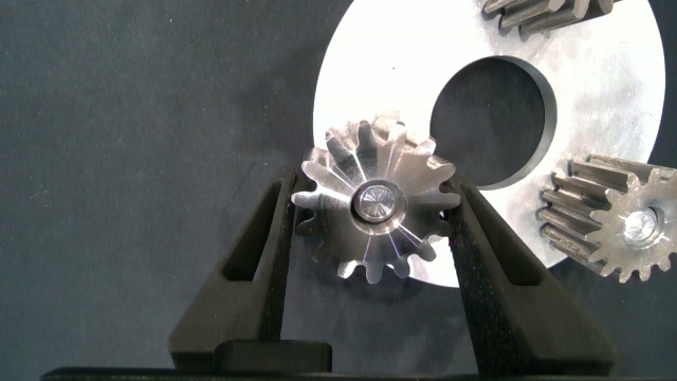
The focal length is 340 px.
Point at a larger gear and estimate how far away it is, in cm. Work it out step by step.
Pixel: (377, 201)
Endpoints: (349, 275), (401, 124)
Apparent span = sqrt((401 - 349)^2 + (275 - 124)^2) = 160 px
Physical span ≈ 4.9 cm
Depth = focal length * physical span / apparent span = 340 * 4.9 / 160 = 10.4 cm
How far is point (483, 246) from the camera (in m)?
0.087
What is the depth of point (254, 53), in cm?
12.6
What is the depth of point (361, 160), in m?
0.100
